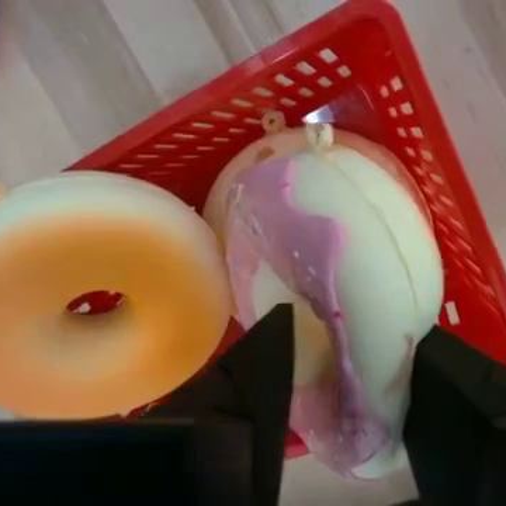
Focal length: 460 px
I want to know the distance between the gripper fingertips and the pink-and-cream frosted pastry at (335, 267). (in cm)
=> 2.9
